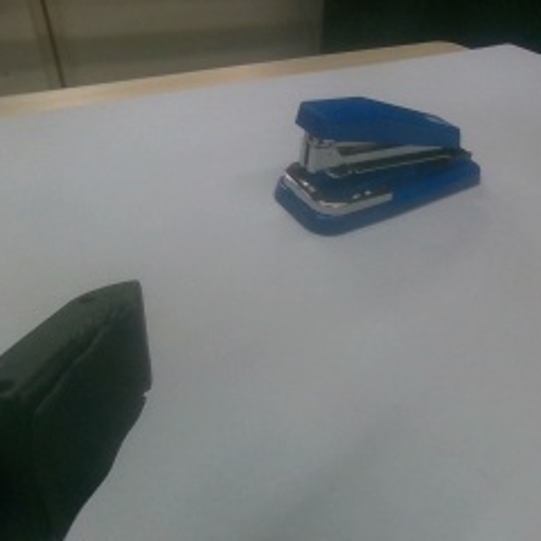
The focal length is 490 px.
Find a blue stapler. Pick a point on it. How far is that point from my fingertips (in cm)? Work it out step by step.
Where the fingertips would meet: pixel (355, 303), depth ~ 11.4 cm
Blue stapler: pixel (384, 163), depth ~ 28.1 cm
Forward = object depth - fingertip depth = 28.1 - 11.4 = 16.7 cm
Right of the fingertips ~ 3.1 cm
Down from the fingertips ~ -6.9 cm
Straight-line distance = sqrt(forward**2 + right**2 + down**2) = sqrt(16.7**2 + 3.1**2 + (-6.9)**2) = 18.3 cm
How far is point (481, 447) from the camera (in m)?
0.17
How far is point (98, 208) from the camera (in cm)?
26.7
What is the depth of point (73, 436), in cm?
6.7
